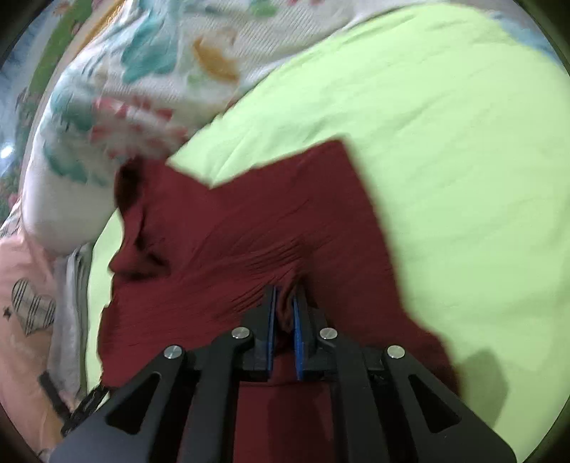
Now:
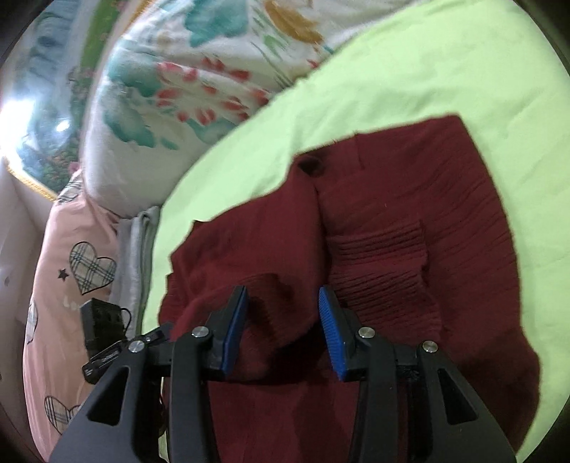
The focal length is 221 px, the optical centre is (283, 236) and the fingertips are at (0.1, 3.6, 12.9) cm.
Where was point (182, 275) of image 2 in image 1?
[120, 306]
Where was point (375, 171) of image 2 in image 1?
[263, 197]
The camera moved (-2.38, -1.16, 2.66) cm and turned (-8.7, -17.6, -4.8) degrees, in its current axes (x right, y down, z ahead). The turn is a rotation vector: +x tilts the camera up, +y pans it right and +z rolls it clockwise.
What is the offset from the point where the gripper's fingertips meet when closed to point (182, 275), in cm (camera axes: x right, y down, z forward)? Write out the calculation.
In image 1: (120, 306)
Lens distortion: too large to triangulate
Depth ≈ 26.6 cm
Right of the camera ≈ -13.3 cm
Down from the camera ≈ 5.2 cm
From the fingertips = (right, down, depth) - fingertips = (-13.3, 5.2, 26.6) - (0.1, 3.6, 12.9) = (-13.4, 1.6, 13.7) cm
Is that point where the fingertips would close? no
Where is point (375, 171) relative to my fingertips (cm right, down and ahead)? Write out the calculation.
In image 1: (263, 197)
Lens distortion: too large to triangulate
Depth ≈ 15.0 cm
Right of the camera ≈ 6.8 cm
Down from the camera ≈ -4.8 cm
From the fingertips = (right, down, depth) - fingertips = (6.8, -4.8, 15.0) - (0.1, 3.6, 12.9) = (6.7, -8.4, 2.1) cm
Is that point where the fingertips would close? no
